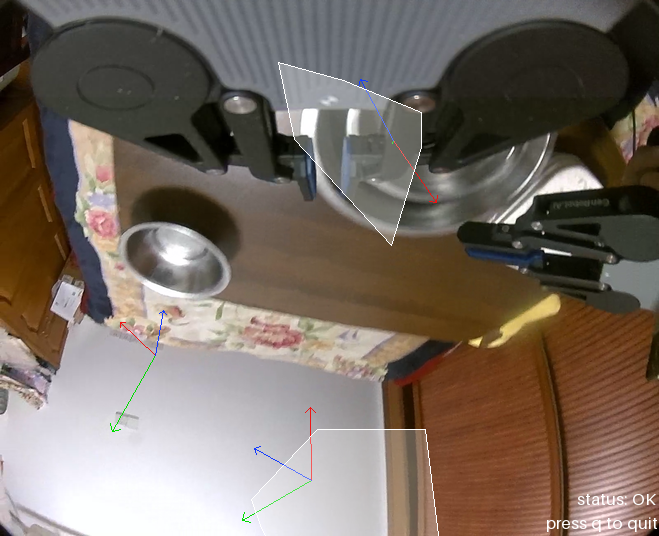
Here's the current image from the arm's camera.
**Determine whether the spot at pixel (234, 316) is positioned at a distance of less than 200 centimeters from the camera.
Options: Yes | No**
Yes

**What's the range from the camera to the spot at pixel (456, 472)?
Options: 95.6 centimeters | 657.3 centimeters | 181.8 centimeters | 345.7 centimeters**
95.6 centimeters

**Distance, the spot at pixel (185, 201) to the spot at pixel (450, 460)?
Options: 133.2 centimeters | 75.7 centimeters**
133.2 centimeters

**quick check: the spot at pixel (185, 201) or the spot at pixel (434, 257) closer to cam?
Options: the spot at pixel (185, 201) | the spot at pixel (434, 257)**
the spot at pixel (185, 201)

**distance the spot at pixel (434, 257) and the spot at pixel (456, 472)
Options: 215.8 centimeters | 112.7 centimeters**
112.7 centimeters

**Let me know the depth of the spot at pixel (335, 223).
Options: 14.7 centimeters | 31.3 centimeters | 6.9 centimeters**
31.3 centimeters

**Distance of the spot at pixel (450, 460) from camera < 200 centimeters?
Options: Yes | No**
Yes

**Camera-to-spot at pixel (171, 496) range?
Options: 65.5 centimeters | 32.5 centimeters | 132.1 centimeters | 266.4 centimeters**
132.1 centimeters

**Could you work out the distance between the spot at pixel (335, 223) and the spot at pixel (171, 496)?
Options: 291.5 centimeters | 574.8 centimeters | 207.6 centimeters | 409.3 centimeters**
207.6 centimeters

